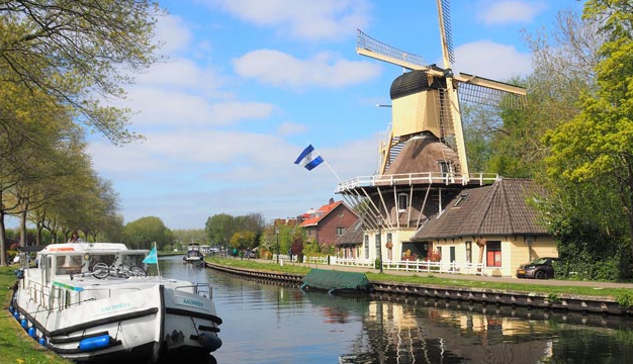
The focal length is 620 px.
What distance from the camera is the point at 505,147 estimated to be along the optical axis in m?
63.4

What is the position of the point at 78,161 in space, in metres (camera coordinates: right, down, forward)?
(-16.84, -1.46, 44.26)

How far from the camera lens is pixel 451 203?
4956 centimetres

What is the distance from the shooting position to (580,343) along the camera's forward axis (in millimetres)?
20098

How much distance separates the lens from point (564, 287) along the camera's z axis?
29.5 meters

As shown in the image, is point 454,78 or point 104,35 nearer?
point 104,35

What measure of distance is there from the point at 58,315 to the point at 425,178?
35678mm

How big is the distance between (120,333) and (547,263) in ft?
96.2

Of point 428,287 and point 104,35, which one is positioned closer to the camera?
point 104,35

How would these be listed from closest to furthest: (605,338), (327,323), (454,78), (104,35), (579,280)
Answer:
(104,35), (605,338), (327,323), (579,280), (454,78)

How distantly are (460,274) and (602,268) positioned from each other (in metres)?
9.87

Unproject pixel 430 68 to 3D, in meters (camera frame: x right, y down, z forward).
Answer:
(9.82, -9.80, 53.98)

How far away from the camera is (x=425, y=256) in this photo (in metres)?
51.1

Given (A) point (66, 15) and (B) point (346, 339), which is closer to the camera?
(A) point (66, 15)

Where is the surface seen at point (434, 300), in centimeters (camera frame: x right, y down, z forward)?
(671, 677, 3530)

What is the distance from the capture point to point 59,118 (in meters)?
32.6

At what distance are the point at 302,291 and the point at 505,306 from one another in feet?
61.7

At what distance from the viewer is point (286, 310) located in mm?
33222

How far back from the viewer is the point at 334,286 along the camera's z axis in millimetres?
42388

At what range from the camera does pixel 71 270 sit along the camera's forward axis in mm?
21205

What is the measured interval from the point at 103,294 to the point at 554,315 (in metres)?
18.9

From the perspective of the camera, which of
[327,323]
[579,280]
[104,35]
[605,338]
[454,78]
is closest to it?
[104,35]

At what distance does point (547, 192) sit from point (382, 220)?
53.7 feet
